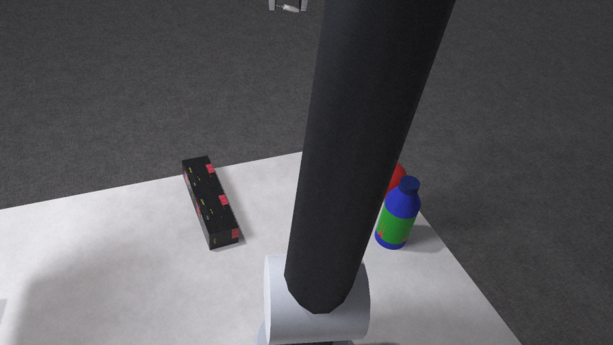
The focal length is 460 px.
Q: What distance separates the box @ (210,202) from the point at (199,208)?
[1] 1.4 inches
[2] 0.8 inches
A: 2
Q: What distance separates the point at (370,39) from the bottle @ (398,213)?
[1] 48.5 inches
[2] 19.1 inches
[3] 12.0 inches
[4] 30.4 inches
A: 2
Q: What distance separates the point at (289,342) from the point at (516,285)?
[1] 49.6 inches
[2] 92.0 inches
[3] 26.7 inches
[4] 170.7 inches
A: 1
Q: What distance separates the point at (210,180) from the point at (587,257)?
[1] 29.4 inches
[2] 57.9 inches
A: 2
